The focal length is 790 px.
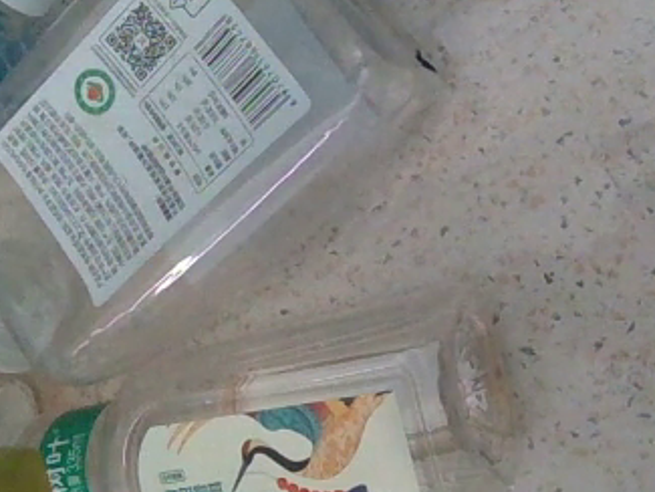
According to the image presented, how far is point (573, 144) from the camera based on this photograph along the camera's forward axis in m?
0.222

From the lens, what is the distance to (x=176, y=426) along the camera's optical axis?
21.1 centimetres

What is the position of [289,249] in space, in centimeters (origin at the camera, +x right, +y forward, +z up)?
(-1.1, 23.2, -0.1)

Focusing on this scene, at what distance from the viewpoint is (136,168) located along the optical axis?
0.221 m

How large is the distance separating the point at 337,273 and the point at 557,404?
79 millimetres

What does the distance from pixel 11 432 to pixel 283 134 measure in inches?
5.95

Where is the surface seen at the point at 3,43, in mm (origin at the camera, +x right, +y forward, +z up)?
(-102, 259, 64)

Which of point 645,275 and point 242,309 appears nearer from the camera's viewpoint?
point 645,275

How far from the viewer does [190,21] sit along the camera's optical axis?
209 millimetres

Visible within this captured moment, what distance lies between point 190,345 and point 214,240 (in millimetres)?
69

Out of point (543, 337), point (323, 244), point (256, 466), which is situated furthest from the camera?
point (323, 244)

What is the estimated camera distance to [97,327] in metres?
0.227

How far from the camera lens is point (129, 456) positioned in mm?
219

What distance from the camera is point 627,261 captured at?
0.219 meters

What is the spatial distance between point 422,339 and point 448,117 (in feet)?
0.255

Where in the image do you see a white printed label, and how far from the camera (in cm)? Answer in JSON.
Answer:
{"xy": [164, 132], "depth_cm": 21.6}

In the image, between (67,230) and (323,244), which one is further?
(323,244)

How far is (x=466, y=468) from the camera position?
0.614 feet
